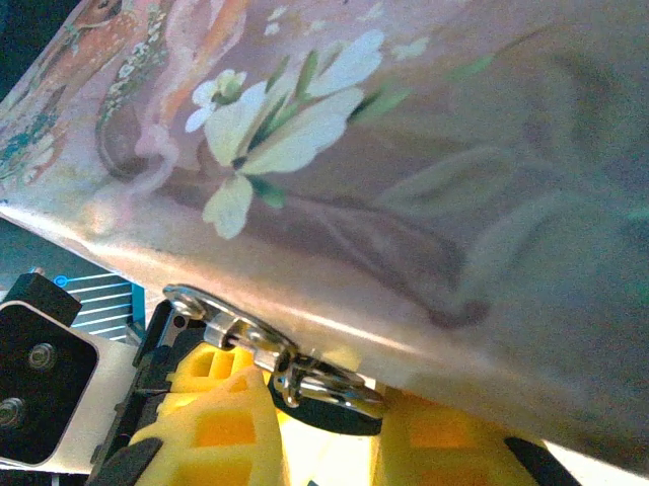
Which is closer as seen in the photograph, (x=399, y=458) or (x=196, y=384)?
(x=399, y=458)

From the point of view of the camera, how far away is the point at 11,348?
12.3cm

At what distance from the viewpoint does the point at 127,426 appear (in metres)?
0.150

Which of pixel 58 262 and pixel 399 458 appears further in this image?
pixel 58 262

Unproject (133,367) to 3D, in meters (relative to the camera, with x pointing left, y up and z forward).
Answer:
(0.084, -0.052, 0.171)

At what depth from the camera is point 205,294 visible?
0.079 m

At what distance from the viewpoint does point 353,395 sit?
3.07 inches

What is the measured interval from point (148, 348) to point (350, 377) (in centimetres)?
13.0

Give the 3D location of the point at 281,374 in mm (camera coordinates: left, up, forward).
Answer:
(9, -25, 79)

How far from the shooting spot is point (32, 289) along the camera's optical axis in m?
0.133

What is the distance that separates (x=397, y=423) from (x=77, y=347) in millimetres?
126

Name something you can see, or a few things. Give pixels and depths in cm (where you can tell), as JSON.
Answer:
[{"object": "silvery hasp", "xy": [228, 324], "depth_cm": 7.8}, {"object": "padlock", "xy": [327, 413]}]

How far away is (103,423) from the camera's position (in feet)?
0.504

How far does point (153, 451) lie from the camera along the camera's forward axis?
6.0 cm

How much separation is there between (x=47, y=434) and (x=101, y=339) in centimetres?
3.7

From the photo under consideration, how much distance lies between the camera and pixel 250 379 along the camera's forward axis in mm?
82

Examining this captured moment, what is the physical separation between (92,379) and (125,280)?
0.542 meters

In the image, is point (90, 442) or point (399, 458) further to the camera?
point (90, 442)
